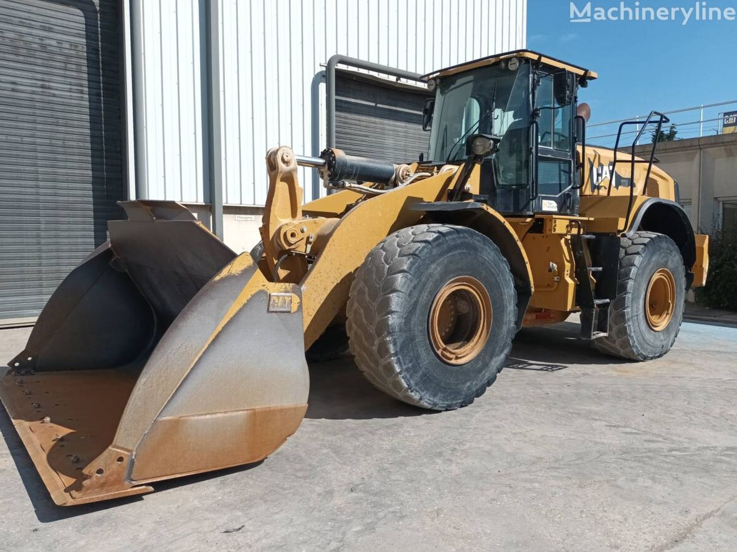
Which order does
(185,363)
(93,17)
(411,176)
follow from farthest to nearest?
1. (93,17)
2. (411,176)
3. (185,363)

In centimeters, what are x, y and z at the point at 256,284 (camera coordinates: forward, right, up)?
(321, -60, -5)

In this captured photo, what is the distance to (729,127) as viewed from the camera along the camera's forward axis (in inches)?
497

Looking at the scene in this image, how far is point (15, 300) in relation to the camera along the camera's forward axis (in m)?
7.75

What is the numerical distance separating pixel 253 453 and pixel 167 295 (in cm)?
197

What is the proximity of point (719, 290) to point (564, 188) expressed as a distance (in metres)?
6.99

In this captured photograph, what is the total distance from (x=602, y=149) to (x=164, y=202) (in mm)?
5134

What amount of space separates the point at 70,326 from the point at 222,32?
547 cm

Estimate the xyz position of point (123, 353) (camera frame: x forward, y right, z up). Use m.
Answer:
(4.86, -1.98, -0.62)

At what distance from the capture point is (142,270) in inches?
183

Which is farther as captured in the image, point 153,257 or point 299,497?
point 153,257

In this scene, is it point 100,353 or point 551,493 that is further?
point 100,353

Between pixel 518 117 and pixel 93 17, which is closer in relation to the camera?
pixel 518 117

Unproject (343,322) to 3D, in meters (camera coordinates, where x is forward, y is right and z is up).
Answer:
(4.74, -0.20, -0.37)

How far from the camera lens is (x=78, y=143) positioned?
8025mm

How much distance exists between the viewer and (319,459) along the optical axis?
337 centimetres

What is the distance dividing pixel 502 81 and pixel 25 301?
652 cm

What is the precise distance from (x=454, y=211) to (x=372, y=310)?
4.08 feet

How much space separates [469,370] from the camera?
4.24m

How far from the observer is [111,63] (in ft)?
26.8

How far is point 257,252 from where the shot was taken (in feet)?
16.3

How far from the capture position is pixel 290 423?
10.4 ft

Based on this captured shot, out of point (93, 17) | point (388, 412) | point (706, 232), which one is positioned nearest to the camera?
point (388, 412)
